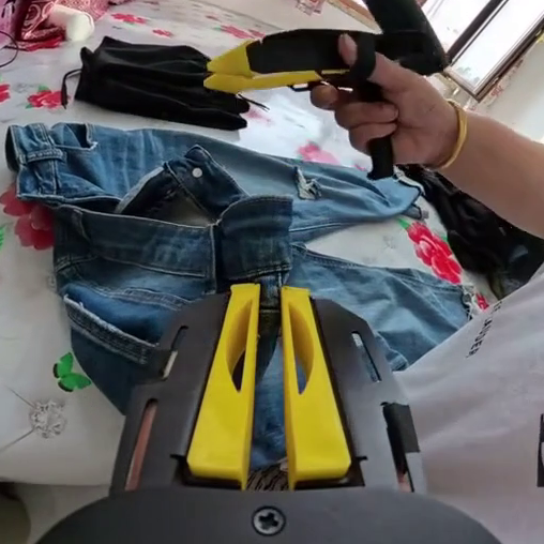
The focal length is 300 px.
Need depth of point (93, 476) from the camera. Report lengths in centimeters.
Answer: 23.1 centimeters
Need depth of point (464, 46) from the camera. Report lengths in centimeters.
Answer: 202.2 centimeters
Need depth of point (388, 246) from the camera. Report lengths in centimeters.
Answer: 69.6 centimeters
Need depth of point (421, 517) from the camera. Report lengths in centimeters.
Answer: 4.2 centimeters
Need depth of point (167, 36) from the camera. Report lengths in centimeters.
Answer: 95.3 centimeters
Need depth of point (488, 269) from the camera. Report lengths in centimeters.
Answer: 83.4 centimeters
